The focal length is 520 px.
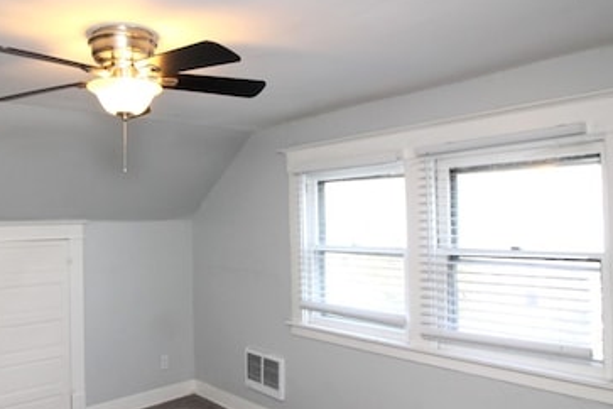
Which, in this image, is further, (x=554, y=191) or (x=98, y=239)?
(x=98, y=239)

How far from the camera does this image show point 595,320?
8.78 ft

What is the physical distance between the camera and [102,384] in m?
4.14

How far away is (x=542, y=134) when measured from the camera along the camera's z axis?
2.76 m

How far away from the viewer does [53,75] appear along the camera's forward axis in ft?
7.86

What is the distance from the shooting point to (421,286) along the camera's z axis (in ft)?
10.5

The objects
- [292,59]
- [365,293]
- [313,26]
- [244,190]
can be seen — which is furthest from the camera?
[244,190]

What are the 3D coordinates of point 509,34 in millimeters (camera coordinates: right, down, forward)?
(811, -697, 2331)

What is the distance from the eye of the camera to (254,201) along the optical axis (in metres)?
4.20

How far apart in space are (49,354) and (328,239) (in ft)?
7.77

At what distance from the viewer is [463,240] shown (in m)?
3.12

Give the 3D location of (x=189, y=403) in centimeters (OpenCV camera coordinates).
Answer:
(-104, 177, 449)

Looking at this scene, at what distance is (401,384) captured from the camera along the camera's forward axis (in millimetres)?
3271

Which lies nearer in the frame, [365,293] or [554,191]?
[554,191]

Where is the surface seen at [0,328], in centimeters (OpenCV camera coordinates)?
(-229, 93, 358)

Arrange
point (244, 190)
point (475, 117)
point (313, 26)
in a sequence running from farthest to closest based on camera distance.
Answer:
point (244, 190) > point (475, 117) > point (313, 26)

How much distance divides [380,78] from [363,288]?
4.63 ft

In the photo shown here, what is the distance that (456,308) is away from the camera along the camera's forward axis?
3.13 meters

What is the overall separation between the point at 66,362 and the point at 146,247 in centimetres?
117

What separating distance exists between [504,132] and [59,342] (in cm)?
347

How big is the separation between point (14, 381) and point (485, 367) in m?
3.25

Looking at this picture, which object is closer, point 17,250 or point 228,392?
point 17,250

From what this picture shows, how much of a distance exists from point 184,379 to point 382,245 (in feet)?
8.01
